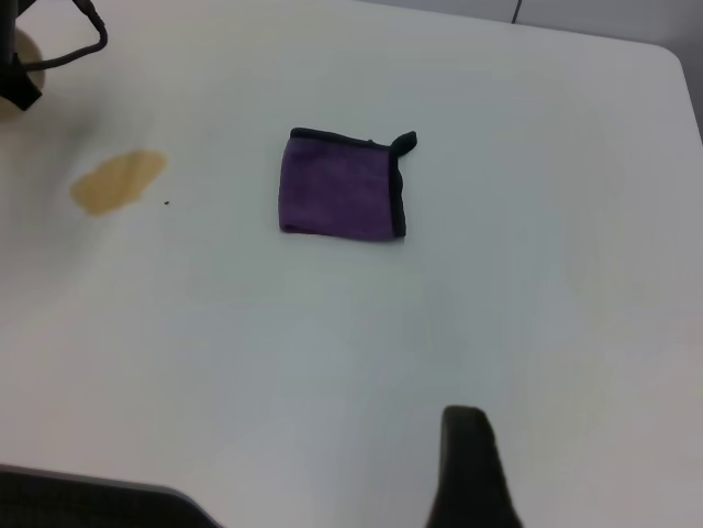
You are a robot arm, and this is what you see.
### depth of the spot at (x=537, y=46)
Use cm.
~76.0 cm

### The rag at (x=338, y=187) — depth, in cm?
~60.6 cm

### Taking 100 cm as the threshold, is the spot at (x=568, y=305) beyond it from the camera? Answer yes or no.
No

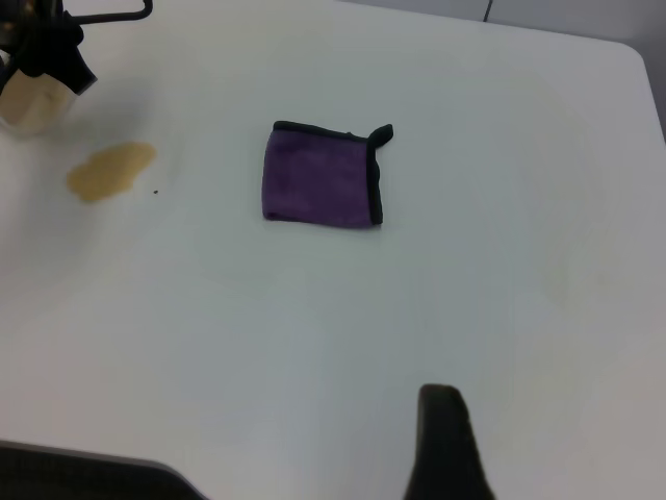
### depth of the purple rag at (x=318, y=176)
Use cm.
~60.6 cm

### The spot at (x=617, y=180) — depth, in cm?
~65.0 cm

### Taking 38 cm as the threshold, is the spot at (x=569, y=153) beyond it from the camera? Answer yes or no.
Yes

